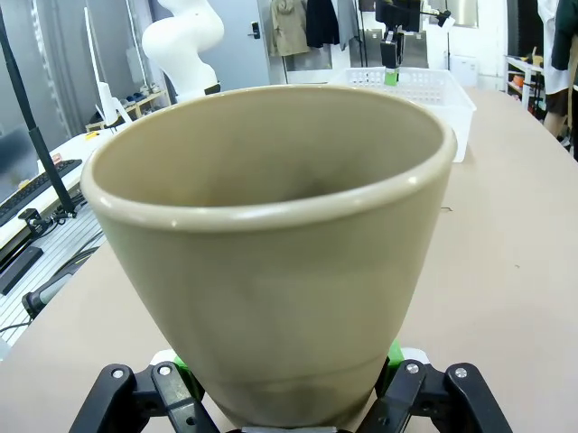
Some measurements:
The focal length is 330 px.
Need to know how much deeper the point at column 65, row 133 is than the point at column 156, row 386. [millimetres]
It's 2162 millimetres deeper.
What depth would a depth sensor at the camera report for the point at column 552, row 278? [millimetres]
Roughly 205 millimetres.
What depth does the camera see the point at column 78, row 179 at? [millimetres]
Approximately 788 millimetres.
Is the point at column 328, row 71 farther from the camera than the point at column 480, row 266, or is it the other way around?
The point at column 328, row 71 is farther.
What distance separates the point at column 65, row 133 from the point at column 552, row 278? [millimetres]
roughly 3070 millimetres
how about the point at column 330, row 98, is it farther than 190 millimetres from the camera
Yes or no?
no
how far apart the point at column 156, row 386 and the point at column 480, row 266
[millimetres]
It's about 243 millimetres.
